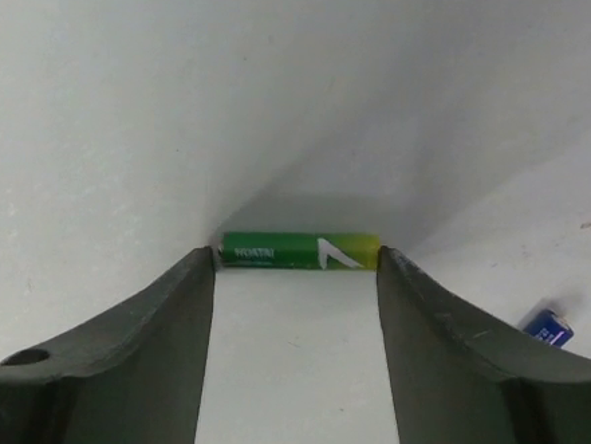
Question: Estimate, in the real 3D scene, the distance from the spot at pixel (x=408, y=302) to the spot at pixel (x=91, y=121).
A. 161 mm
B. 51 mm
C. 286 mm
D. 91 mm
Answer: D.

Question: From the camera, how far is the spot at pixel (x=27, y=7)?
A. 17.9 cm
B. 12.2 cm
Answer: B.

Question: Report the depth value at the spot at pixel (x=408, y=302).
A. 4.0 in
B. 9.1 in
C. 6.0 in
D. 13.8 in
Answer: A.

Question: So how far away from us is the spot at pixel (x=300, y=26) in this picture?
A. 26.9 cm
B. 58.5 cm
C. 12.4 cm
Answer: C.

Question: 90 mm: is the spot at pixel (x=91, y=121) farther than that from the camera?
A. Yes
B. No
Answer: A.

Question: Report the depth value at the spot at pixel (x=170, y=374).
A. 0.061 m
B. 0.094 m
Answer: B.

